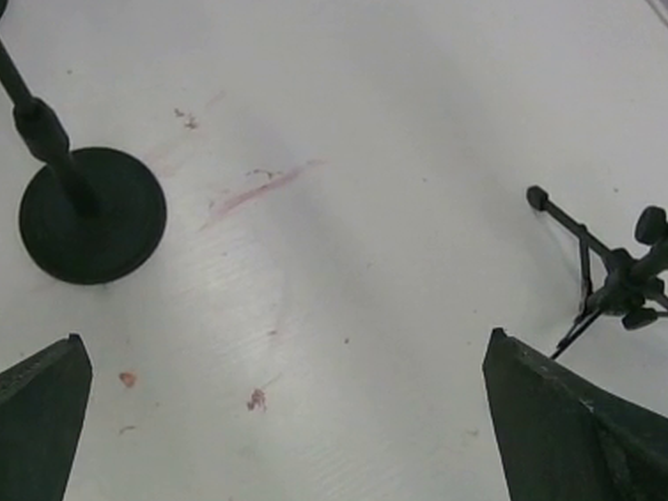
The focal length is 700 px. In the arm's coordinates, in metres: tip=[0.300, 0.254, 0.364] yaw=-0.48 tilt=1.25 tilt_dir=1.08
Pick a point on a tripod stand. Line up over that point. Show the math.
Tripod stand: pixel (631, 289)
Going straight down, the gripper lands at: (278, 480)
Offset right in the image ≈ 0.222 m
Offset up in the image ≈ 0.109 m
Image right, in the arm's axes = (cos(yaw), sin(yaw)) = (cos(-0.48), sin(-0.48)) = (0.887, -0.462)
Image up, in the arm's axes = (-sin(yaw), cos(yaw)) = (0.462, 0.887)
Move = offset right × image right + offset up × image up = 0.222 × (0.887, -0.462) + 0.109 × (0.462, 0.887) = (0.247, -0.006) m
Target = tip + move = (0.300, 0.254) + (0.247, -0.006) = (0.547, 0.248) m
Distance to move = √(0.247² + (-0.006)²) = 0.247 m
Lined up to begin with (within 0.02 m)? 0.247 ≥ 0.02, so no
